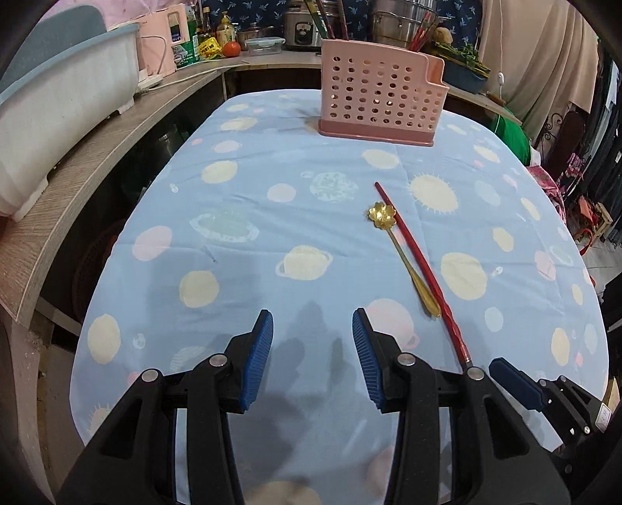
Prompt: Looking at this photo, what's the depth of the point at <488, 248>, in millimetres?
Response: Around 207 millimetres.

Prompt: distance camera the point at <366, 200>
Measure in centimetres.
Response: Around 23.9 centimetres.

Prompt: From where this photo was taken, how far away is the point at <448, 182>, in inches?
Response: Around 10.5 inches.

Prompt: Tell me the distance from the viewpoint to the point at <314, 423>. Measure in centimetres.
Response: Around 12.4 centimetres.

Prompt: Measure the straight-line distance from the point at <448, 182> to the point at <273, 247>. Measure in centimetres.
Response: Around 23.6 centimetres.

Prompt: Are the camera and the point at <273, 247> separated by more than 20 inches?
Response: No.

